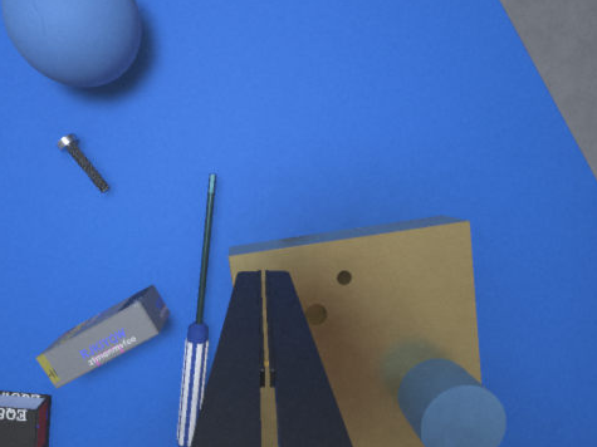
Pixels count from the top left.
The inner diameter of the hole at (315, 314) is 0.011 meters.
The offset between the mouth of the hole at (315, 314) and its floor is 0.010 meters.
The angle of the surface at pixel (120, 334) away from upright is 90 deg.
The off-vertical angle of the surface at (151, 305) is 0 deg.
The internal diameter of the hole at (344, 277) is 0.007 meters.
